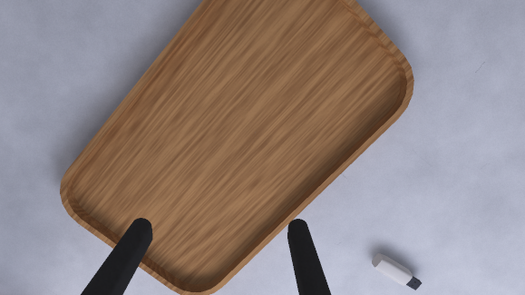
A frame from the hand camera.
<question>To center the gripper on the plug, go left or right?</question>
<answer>right</answer>
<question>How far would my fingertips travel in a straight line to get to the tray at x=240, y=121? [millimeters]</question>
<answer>~107 mm</answer>
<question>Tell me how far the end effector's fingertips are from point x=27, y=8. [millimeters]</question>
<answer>~193 mm</answer>
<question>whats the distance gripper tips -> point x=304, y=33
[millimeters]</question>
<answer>~144 mm</answer>
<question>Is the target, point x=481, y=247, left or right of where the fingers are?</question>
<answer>right</answer>
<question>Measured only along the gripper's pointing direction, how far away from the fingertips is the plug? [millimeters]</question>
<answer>~95 mm</answer>
